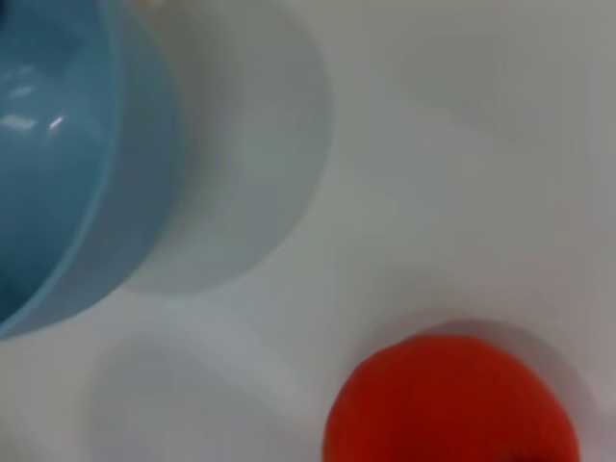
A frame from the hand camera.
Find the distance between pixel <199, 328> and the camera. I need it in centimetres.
The z-distance from the camera to pixel <199, 328> is 27.8 cm.
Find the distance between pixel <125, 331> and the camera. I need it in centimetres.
The z-distance from the camera to pixel <125, 331> is 29.3 cm.
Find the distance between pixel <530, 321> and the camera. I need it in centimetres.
The z-distance from the camera to pixel <530, 321> is 22.5 cm.
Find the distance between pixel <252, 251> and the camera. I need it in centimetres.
The z-distance from the camera to pixel <252, 251> is 27.4 cm.
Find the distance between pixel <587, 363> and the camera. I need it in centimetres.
The z-distance from the camera to pixel <587, 363> is 21.6 cm.
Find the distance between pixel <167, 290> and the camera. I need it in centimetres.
The z-distance from the camera to pixel <167, 290> is 28.8 cm.
